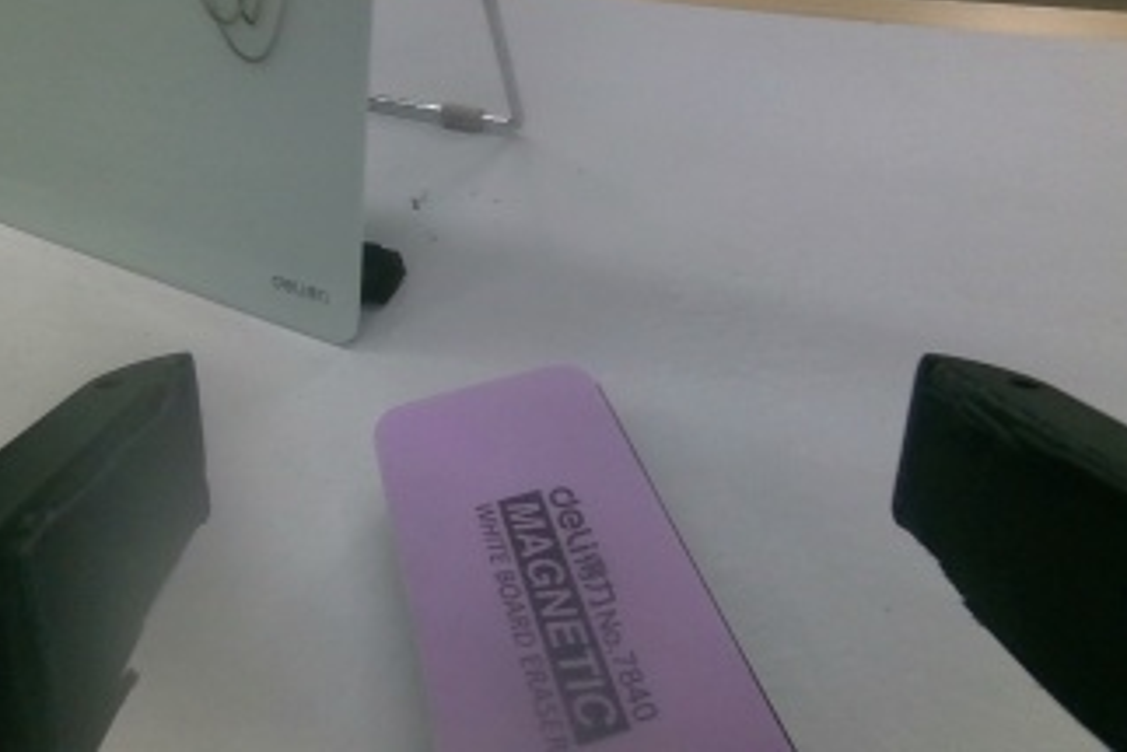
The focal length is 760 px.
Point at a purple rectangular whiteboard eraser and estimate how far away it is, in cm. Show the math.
Location: (579, 655)
Opposite edges: (415, 608), (686, 555)
Size in the image = √((686 − 415)² + (608 − 555)²) = 276 px
Actual size ≈ 4.8 cm
Depth = focal length × actual size ÷ size in the image = 760 × 4.8 ÷ 276 = 13.2 cm
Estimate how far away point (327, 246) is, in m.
0.22
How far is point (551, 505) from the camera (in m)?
0.14
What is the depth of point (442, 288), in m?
0.24
